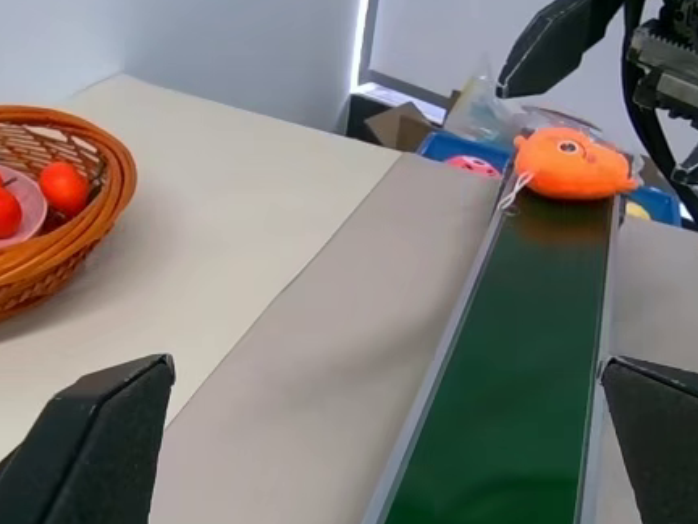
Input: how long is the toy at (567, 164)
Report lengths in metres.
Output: 0.092 metres.
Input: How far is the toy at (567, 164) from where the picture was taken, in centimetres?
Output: 49.5 centimetres.
